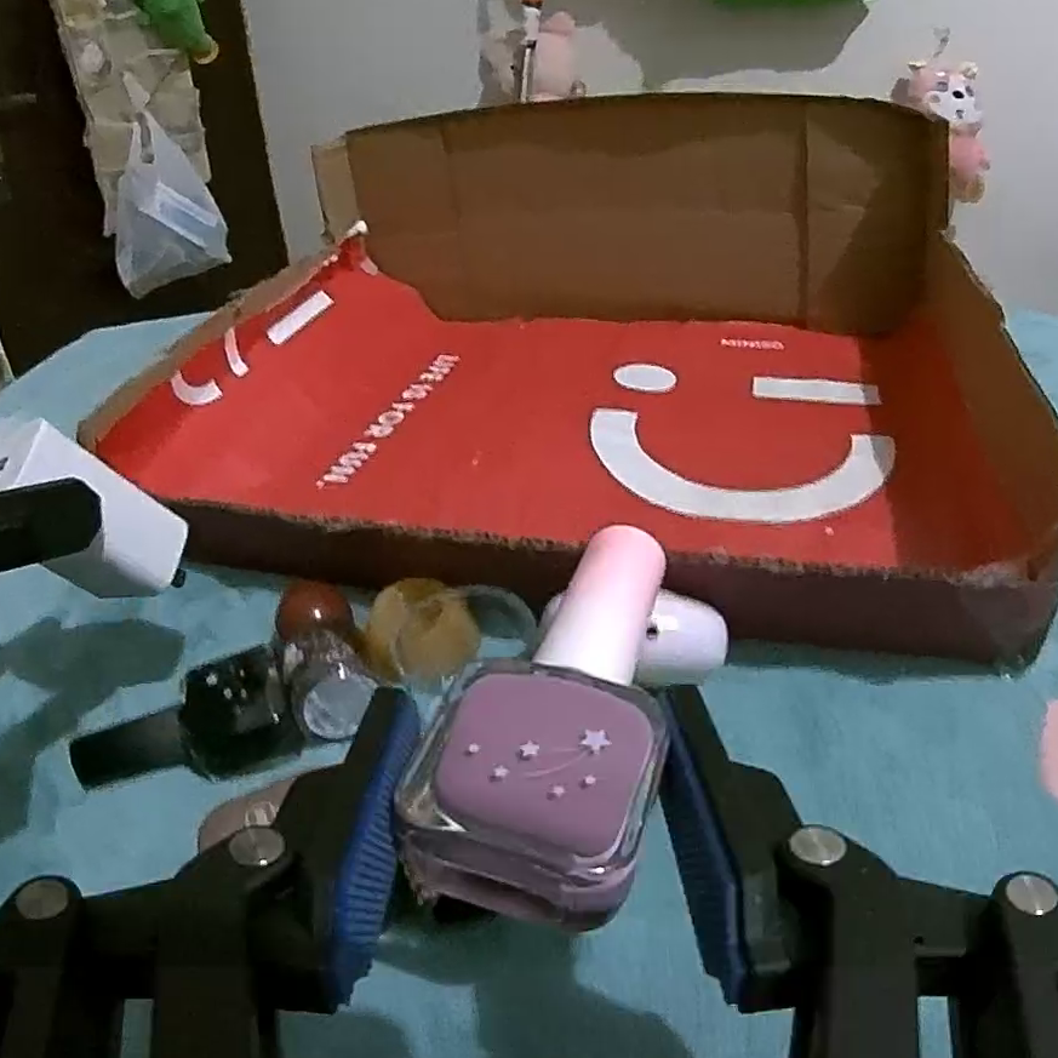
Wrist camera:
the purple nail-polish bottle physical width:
0.03 m
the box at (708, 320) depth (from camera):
0.42 m
